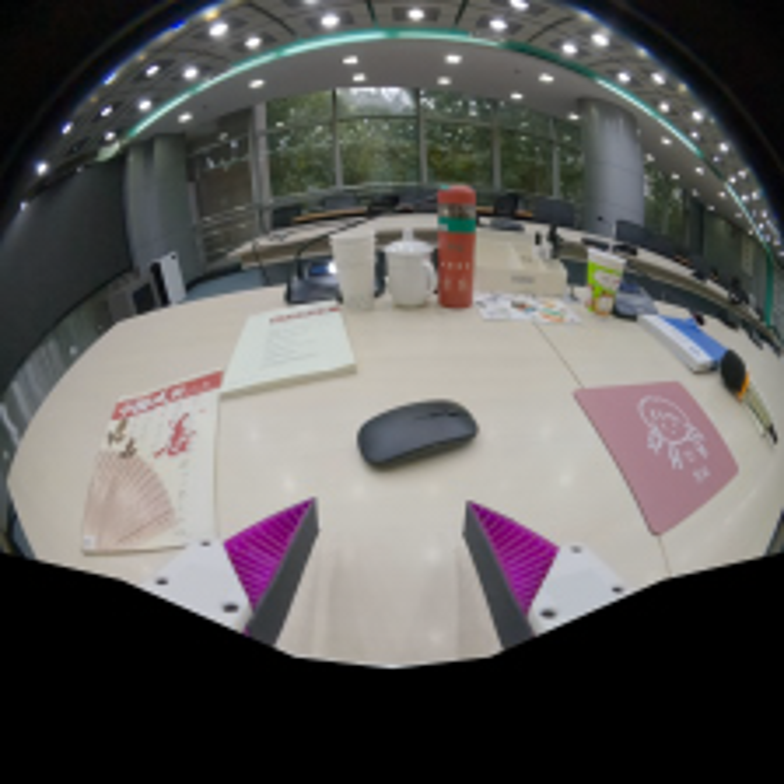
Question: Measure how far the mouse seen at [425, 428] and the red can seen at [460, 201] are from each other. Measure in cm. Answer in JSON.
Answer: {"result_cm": 38.2}

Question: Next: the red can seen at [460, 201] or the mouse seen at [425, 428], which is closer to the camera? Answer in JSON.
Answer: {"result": "mouse"}

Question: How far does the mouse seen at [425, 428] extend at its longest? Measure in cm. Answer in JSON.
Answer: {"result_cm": 10.4}

